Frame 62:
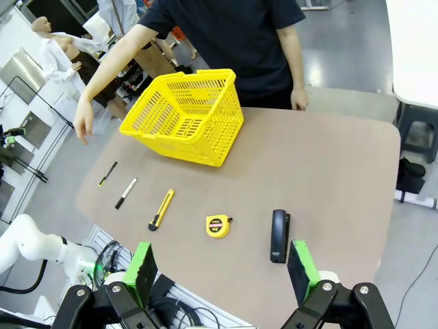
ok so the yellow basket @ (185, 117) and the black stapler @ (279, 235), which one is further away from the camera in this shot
The yellow basket
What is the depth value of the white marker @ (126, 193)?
0.879 m
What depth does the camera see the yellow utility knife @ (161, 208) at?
0.750 m
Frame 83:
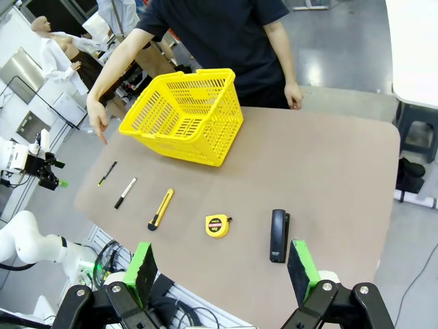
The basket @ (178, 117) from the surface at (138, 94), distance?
2.407 m
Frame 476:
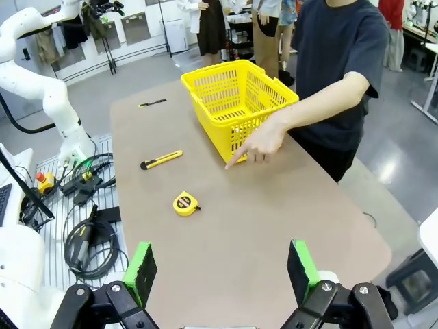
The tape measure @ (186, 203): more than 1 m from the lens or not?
No
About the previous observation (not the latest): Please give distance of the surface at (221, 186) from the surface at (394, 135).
0.504 m
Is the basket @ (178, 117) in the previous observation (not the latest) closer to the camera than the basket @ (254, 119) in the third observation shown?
No
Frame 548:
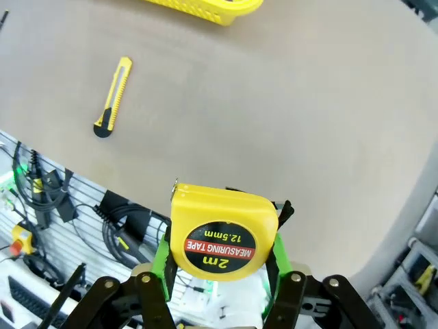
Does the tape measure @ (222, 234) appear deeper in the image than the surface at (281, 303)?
Yes
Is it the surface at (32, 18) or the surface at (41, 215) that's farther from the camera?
The surface at (41, 215)
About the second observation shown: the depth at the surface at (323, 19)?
2.417 m
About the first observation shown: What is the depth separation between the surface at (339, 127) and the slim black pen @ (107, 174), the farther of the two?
0.382 m
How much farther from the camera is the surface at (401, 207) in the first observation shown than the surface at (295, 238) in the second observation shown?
0.648 m
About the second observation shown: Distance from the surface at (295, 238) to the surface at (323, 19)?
2.923 m
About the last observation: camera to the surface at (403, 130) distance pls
0.389 m
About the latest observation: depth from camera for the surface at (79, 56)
0.371 m
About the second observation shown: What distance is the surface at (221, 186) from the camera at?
0.707 m
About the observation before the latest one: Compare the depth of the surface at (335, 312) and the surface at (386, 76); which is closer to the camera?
The surface at (335, 312)
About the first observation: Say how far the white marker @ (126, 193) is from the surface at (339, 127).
0.751 m
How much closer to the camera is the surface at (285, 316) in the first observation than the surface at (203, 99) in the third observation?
0.424 m
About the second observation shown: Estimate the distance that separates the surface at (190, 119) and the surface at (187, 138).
0.363 m
